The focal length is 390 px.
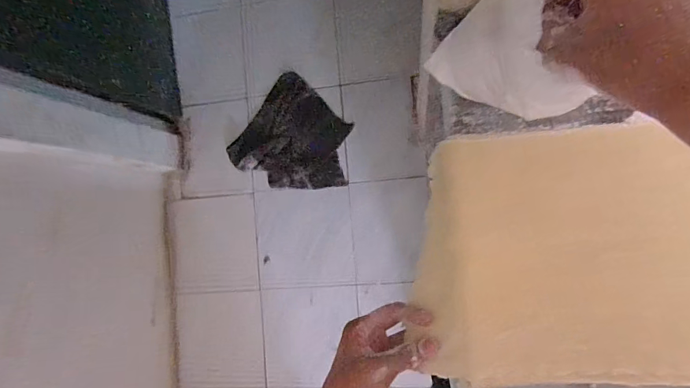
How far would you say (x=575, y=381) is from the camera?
0.355 m

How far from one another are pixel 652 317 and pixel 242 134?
115.2cm

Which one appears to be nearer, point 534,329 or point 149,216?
point 534,329

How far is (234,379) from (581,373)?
1.412 m

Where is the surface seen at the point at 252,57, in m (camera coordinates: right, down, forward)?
(-0.297, -0.440, 1.270)

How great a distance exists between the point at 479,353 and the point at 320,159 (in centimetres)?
91.8

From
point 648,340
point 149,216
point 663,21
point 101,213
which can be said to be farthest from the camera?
point 149,216

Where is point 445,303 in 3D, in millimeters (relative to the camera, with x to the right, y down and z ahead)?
(94, 103, 371)

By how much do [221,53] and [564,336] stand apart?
1242 millimetres

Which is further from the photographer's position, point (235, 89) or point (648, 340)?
point (235, 89)

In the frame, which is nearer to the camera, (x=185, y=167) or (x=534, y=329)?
(x=534, y=329)

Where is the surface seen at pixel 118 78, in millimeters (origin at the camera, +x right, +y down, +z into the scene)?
(-650, -332, 1129)

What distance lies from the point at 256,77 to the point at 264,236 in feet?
1.689

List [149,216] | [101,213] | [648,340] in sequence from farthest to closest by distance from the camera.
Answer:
[149,216] > [101,213] > [648,340]

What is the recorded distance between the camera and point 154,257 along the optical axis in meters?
1.279

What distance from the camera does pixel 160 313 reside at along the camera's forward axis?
1227 millimetres

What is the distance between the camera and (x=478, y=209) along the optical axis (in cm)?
37.5

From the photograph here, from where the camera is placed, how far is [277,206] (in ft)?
4.101

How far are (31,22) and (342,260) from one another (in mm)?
983

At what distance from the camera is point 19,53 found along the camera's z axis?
0.887 m

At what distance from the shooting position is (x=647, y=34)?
0.225 metres

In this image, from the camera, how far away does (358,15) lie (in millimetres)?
1156

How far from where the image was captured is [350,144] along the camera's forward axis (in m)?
1.197
